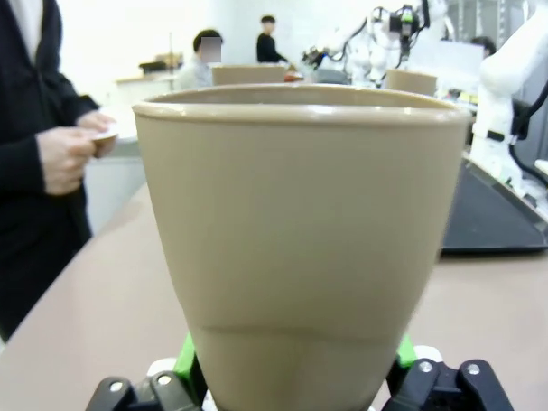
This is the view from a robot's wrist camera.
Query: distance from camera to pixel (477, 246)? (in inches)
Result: 12 inches.
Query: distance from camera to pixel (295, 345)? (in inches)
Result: 3 inches.
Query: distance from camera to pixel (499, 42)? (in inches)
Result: 124 inches.
